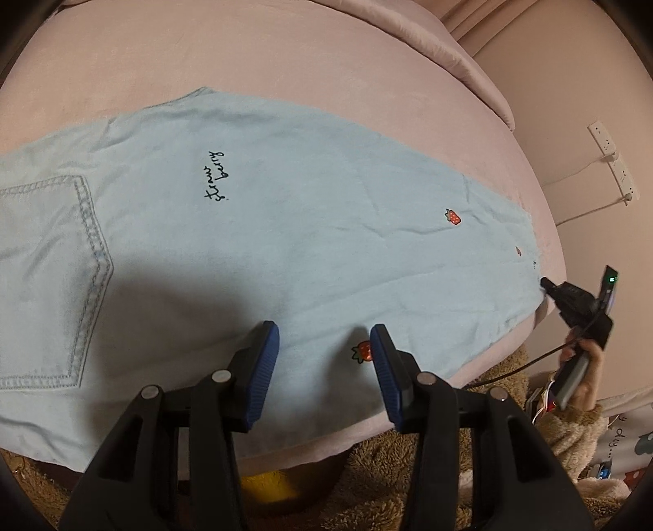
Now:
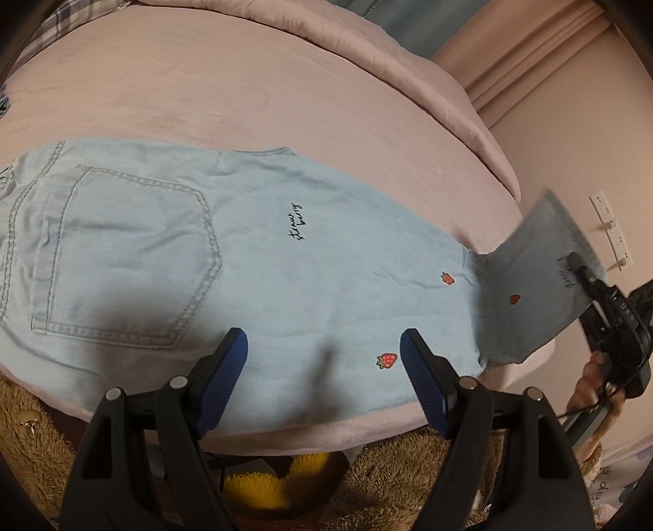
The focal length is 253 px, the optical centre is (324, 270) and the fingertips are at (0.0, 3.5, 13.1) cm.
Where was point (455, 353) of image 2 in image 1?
[466, 317]
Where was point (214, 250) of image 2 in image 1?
[95, 248]
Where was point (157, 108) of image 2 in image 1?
[69, 96]
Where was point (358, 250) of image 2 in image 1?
[310, 199]
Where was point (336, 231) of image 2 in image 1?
[274, 177]
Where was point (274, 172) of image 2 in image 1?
[184, 120]
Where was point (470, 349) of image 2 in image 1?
[489, 308]
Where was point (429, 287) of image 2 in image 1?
[427, 231]
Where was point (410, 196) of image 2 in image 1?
[385, 119]
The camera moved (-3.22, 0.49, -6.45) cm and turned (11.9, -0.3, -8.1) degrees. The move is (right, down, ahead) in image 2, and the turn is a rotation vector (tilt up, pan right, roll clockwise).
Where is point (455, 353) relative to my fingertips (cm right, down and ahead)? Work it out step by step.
In image 1: (466, 317)
Lens distortion: too large to triangulate
Depth by eye ≈ 21.7 cm
Right of the camera ≈ 13.0 cm
Down from the camera ≈ 8.3 cm
From the fingertips = (right, down, depth) − fingertips = (13.0, 8.3, 21.7) − (0.0, 3.5, 13.1) = (13.0, 4.8, 8.6) cm
Between the fingers? no
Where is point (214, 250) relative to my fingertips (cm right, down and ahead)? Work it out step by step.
In image 1: (95, 248)
Lens distortion: too large to triangulate
Depth by eye ≈ 14.3 cm
Right of the camera ≈ -6.7 cm
Down from the camera ≈ -1.2 cm
From the fingertips = (right, down, depth) − fingertips = (-6.7, -1.2, 14.3) − (0.0, 3.5, 13.1) = (-6.7, -4.7, 1.2) cm
Between the fingers? no
